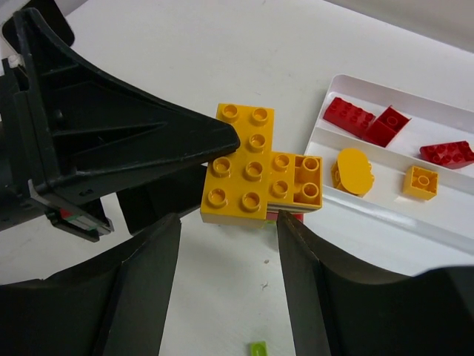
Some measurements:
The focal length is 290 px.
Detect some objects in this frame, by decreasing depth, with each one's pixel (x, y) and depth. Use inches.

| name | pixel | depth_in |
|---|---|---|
| red toy brick | [342, 113] | 15.9 |
| red toy brick | [459, 154] | 14.7 |
| red toy brick | [384, 130] | 14.5 |
| white plastic tray | [446, 219] | 14.1 |

